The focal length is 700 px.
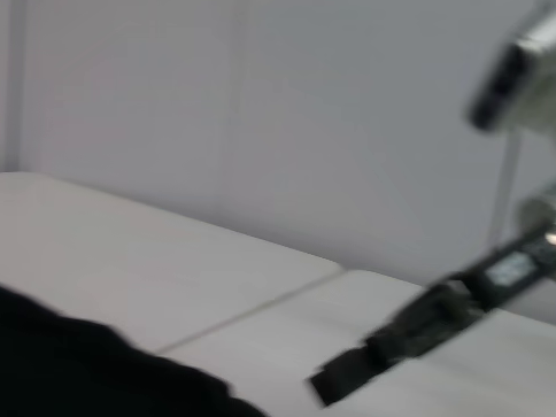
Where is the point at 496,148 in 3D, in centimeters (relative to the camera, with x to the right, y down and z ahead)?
(25.8, -7.1, 83.6)

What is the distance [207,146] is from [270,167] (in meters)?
0.104

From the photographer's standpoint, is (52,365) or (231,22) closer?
(52,365)

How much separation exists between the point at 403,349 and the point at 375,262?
0.524m

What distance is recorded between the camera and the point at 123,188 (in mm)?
1078

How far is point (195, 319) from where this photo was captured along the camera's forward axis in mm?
644

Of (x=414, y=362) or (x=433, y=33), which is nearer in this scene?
(x=414, y=362)

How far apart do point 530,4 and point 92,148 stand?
65.6 centimetres

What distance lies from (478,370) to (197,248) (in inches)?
14.81

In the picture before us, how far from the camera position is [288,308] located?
72.0 cm

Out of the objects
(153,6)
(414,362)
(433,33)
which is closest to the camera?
(414,362)

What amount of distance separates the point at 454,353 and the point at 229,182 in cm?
44.2

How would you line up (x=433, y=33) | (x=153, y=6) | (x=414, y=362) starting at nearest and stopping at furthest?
(x=414, y=362), (x=433, y=33), (x=153, y=6)

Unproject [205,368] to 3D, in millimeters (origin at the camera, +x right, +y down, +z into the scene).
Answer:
(-57, 126, 551)

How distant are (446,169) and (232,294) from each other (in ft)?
1.048

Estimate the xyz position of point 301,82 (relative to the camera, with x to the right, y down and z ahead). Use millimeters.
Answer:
(31, -168, 931)

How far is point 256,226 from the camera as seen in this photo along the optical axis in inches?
38.98

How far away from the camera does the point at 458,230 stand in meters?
0.867

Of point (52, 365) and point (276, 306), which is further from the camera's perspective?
point (276, 306)

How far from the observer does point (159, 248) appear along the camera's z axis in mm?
845

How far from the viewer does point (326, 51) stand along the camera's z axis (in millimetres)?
910

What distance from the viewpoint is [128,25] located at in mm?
1030

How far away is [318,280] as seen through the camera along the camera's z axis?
2.699ft
